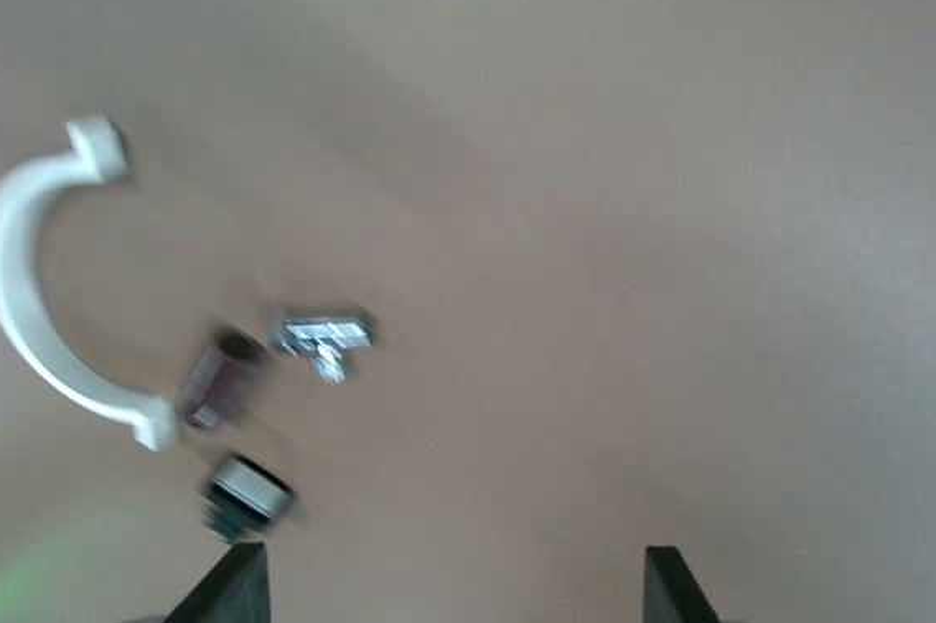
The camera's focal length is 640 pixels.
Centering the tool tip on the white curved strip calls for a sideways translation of 10.5 inches left.
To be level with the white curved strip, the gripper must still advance 8.4 inches.
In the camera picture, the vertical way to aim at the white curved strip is up.
